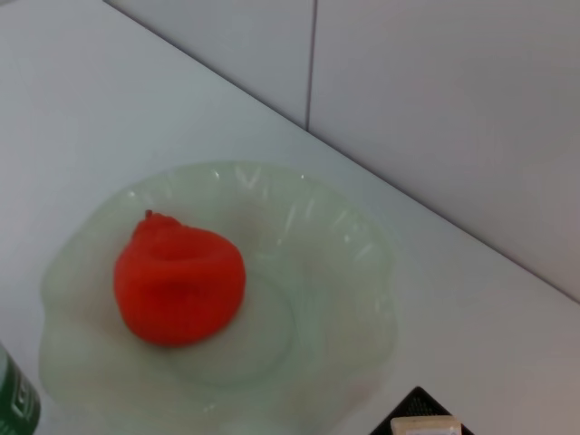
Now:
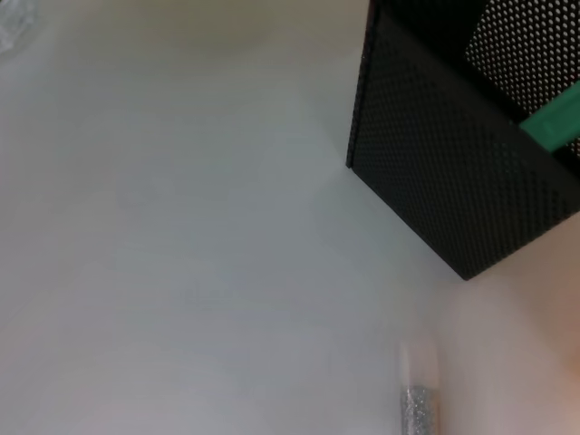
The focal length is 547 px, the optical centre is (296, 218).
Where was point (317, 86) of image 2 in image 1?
out of view
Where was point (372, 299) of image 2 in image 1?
out of view
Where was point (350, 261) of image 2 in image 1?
out of view
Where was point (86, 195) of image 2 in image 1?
out of view
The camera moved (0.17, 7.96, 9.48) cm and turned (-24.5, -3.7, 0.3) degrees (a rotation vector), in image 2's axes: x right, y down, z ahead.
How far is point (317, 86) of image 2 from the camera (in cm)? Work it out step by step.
Match in image 1: out of view, so can't triangulate
Depth ≈ 25.3 cm
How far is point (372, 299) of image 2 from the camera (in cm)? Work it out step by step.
Match in image 1: out of view, so can't triangulate
Depth ≈ 22.4 cm
